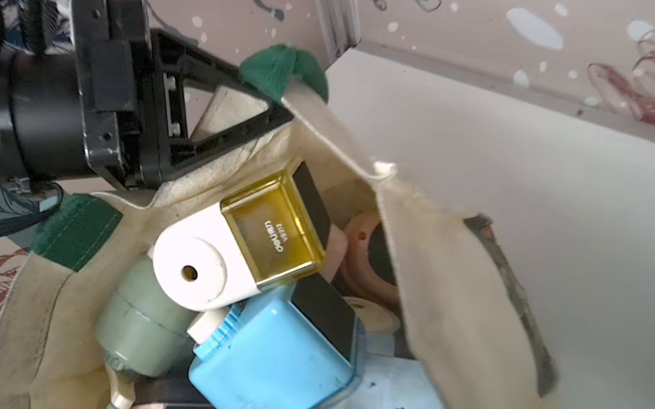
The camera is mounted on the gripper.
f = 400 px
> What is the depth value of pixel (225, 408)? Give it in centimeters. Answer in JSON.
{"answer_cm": 19.8}
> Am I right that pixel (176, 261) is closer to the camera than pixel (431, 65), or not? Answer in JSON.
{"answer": true}
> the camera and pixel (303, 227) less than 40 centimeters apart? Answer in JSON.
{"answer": true}
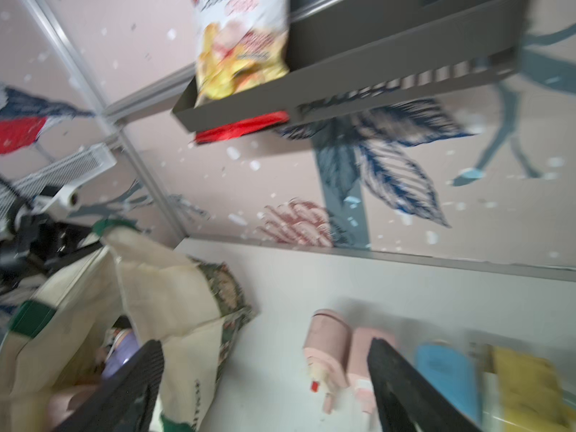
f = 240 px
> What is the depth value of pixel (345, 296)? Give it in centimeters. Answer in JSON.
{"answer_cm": 47.4}
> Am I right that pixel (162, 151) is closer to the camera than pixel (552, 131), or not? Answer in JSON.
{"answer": false}
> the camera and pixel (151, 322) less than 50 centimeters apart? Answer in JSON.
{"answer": true}
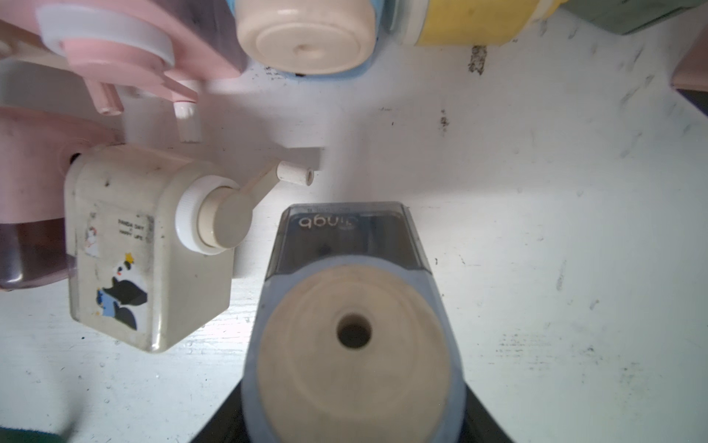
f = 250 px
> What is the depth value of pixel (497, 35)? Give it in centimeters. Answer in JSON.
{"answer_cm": 12.0}
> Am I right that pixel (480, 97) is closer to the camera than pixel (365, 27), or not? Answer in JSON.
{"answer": false}
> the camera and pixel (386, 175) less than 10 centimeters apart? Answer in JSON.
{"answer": false}
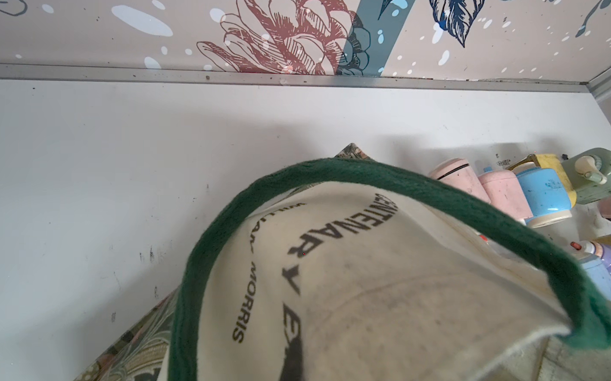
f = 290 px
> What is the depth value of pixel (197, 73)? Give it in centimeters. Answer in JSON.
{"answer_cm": 42.2}
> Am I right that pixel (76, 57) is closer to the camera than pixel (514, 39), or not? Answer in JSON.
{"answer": true}
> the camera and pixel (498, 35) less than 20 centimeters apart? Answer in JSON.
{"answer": false}
